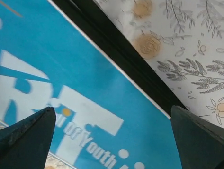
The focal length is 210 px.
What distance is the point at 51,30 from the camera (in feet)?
0.74

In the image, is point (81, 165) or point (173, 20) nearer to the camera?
point (173, 20)

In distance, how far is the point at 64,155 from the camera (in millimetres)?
272

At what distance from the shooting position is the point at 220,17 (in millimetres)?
193

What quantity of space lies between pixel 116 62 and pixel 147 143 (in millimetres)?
98

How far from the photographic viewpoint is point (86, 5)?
213 mm

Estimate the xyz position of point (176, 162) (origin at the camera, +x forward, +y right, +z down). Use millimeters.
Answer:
(231, 74, 87)

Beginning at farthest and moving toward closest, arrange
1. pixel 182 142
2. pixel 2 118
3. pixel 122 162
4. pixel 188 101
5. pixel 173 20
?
pixel 2 118, pixel 122 162, pixel 188 101, pixel 173 20, pixel 182 142

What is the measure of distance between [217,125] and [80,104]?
15.8cm

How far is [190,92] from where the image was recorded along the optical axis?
22.3 centimetres

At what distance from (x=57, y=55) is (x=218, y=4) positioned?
6.86 inches

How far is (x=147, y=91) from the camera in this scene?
21.5cm

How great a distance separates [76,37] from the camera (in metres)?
0.22

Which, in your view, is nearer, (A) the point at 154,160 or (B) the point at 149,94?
(B) the point at 149,94

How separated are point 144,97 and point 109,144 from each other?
7.6 centimetres

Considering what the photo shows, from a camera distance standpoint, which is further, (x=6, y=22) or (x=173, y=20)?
(x=6, y=22)

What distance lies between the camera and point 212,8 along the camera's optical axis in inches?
7.60

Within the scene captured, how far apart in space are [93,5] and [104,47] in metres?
0.04

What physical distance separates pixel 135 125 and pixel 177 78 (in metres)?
0.07

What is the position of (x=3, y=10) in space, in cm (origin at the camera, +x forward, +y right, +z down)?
(23.5, -12.4, -8.5)

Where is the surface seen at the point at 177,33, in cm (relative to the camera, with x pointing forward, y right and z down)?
(20.8, 6.7, -5.2)

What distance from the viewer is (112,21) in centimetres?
22.0

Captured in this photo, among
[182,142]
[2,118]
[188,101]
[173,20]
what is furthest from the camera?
[2,118]
